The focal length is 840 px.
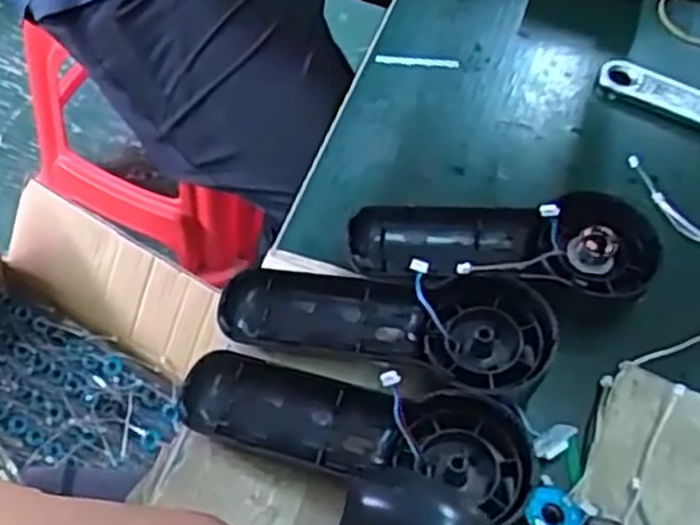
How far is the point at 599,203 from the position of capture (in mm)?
441

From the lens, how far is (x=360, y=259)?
40.6 centimetres

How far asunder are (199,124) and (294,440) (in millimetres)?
439

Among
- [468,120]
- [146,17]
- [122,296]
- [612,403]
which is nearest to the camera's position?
[612,403]

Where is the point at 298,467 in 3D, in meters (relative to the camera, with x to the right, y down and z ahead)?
(-0.022, 0.087, 0.360)

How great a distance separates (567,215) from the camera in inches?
17.29

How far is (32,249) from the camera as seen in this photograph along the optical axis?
0.946m

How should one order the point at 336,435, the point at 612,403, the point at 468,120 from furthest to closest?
the point at 468,120 → the point at 612,403 → the point at 336,435

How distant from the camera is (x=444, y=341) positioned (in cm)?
39.7

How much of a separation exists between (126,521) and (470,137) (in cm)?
32.7

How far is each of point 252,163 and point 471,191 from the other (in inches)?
11.95

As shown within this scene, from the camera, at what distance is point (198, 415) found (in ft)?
1.225

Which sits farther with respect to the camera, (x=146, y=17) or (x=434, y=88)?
(x=146, y=17)

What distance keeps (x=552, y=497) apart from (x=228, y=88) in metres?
0.465

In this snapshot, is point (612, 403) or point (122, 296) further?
point (122, 296)

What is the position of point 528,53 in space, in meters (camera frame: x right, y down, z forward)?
(0.113, -0.133, 0.542)

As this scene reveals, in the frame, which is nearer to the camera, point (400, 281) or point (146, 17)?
point (400, 281)

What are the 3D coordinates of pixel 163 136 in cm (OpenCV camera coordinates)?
(-17.7, -12.0, 78.4)

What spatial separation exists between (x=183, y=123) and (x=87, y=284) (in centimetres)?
27.2

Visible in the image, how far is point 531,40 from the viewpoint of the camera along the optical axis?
0.551 m

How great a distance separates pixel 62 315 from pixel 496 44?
634mm

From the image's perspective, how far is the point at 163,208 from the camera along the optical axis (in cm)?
115.6

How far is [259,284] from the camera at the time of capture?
0.410m
